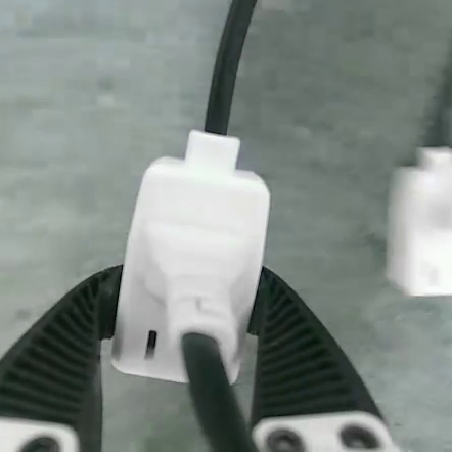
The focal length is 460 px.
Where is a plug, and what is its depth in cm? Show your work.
Pixel: (193, 255)
Endpoints: (126, 246), (259, 269)
Apparent span = √((259 − 126)² + (269 − 246)²) = 135 px
Real span ≈ 3.5 cm
Depth = focal length × real span ÷ apparent span = 460 × 3.5 ÷ 135 = 11.9 cm
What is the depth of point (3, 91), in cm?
18.6
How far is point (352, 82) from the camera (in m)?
0.184
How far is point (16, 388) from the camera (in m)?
0.081
